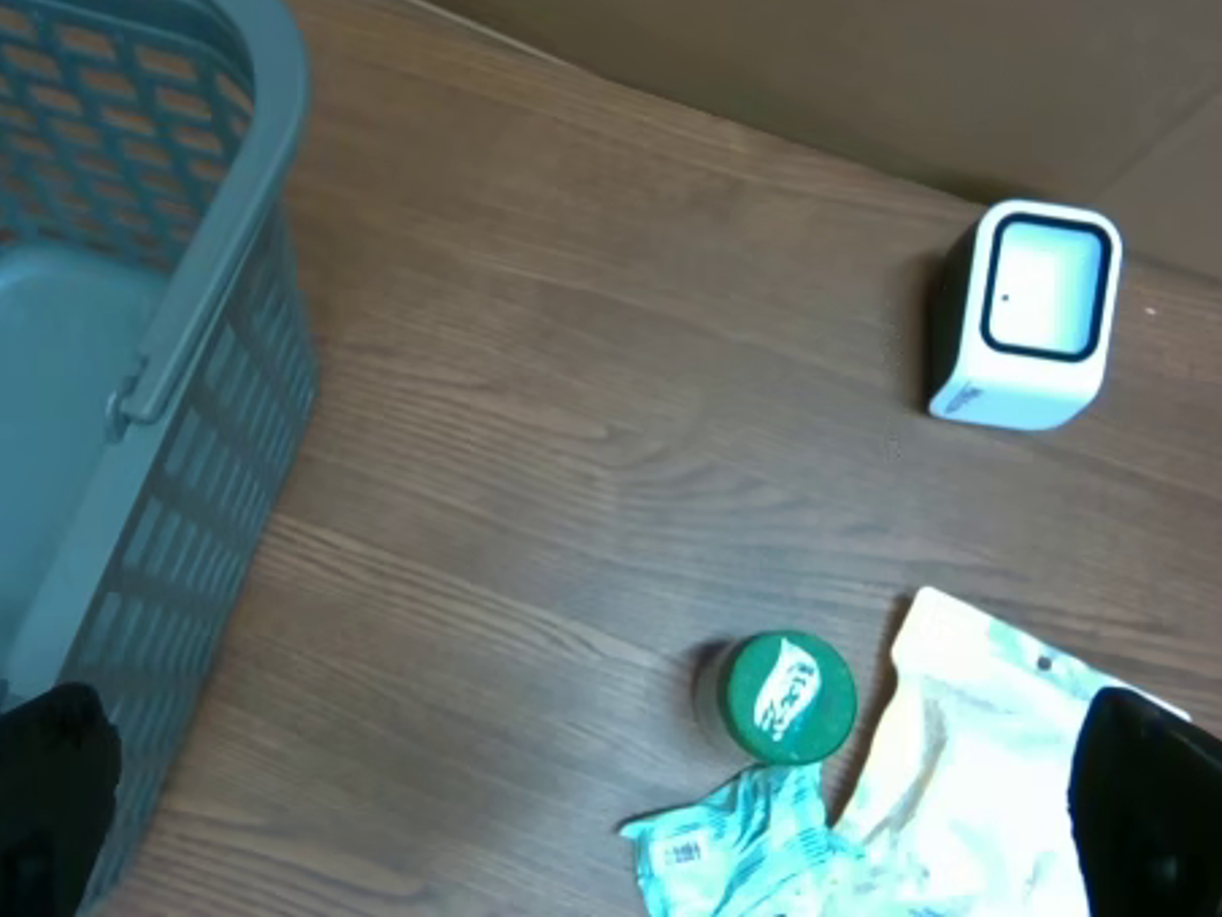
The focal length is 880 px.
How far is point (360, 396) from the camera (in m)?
0.560
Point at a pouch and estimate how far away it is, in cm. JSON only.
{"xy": [963, 758], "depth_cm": 48.6}
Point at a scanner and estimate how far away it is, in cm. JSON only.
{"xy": [1031, 315], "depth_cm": 52.3}
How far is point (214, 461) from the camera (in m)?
0.375
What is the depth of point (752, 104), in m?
0.632
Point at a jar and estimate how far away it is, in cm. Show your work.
Pixel: (788, 696)
Endpoints: (775, 634), (775, 764)
Size in pixels = 764 − 634 = 130 px
True size ≈ 6.2 cm
Depth = focal length × true size ÷ size in pixels = 880 × 6.2 ÷ 130 = 42.0 cm
